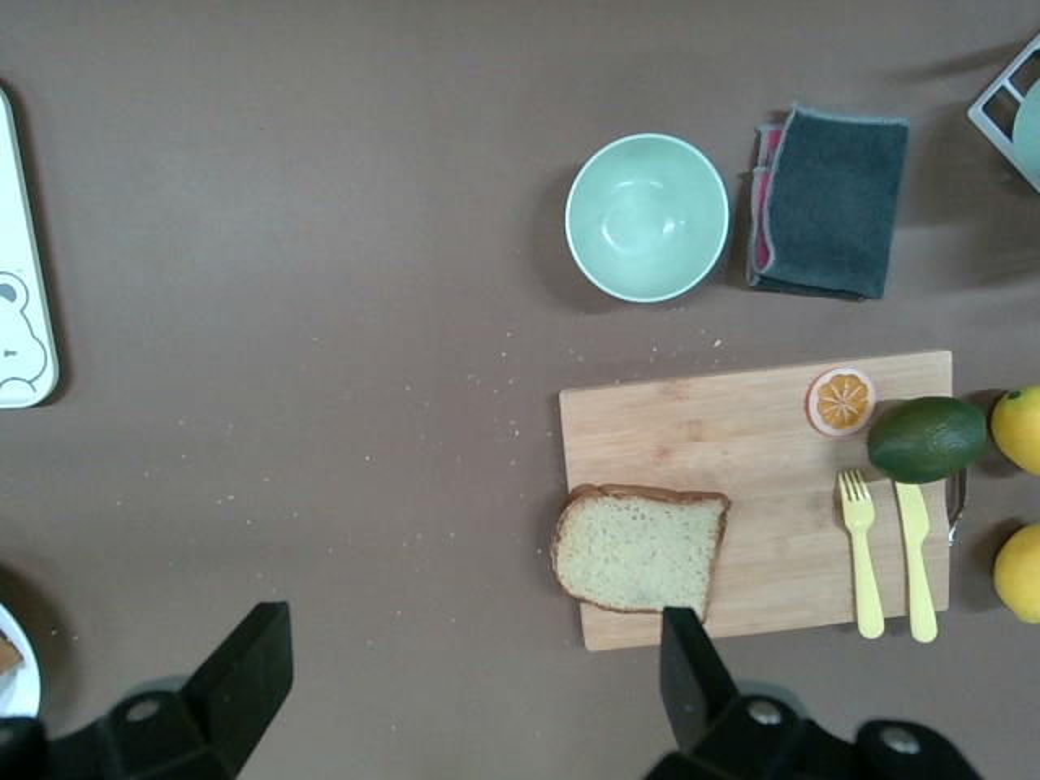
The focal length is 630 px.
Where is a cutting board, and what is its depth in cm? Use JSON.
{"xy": [735, 434], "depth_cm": 53.0}
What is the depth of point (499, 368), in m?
0.533
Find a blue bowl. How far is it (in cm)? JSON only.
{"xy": [647, 207], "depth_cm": 49.4}
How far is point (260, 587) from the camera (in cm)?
56.6
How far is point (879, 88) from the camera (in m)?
0.495
